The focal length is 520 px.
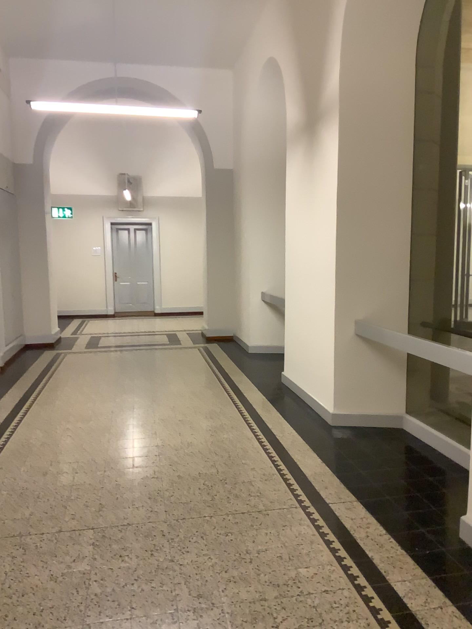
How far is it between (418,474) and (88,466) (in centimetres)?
234

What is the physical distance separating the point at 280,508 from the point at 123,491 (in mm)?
1032

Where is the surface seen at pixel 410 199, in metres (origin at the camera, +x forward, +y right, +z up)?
(4.54, 1.53, 0.95)

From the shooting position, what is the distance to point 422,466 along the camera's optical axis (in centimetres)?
375

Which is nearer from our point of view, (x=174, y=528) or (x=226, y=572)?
(x=226, y=572)

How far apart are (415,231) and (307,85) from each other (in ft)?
5.70

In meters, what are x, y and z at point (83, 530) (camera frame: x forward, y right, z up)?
(2.92, -0.85, -1.25)

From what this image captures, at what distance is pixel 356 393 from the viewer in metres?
4.71

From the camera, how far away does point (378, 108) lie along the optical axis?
172 inches

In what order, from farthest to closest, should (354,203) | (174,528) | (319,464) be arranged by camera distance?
(354,203)
(319,464)
(174,528)

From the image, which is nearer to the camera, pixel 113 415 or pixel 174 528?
pixel 174 528

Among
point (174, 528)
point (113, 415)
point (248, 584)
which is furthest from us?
point (113, 415)

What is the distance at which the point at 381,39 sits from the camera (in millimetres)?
4297

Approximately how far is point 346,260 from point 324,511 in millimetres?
2229

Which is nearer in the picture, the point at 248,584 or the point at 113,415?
the point at 248,584

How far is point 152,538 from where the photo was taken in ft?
9.32

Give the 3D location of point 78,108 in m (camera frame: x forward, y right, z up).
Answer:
(4.84, -1.45, 1.85)

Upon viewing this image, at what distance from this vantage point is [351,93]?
14.5ft

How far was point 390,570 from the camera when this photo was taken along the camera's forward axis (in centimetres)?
254

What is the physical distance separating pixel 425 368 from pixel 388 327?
665 mm

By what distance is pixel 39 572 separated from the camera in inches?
101

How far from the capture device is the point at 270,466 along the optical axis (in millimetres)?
3801

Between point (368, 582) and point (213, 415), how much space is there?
104 inches
